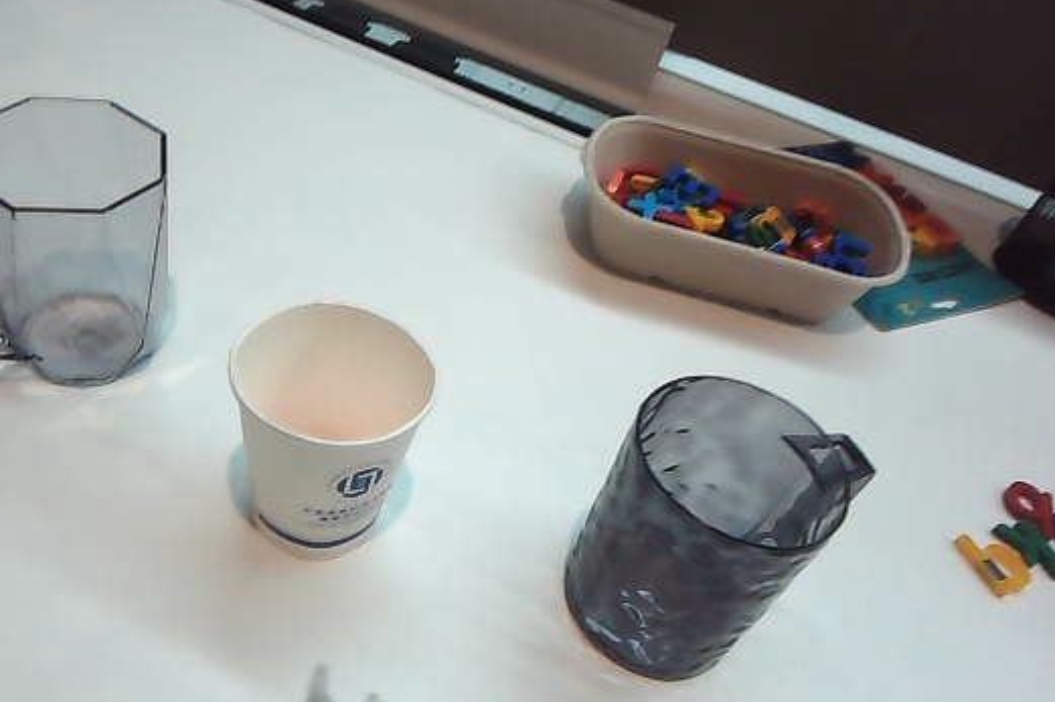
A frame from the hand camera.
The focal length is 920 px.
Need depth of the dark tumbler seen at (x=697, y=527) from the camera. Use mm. 298 millimeters.
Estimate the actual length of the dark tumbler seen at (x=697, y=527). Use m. I'd say 0.120 meters.
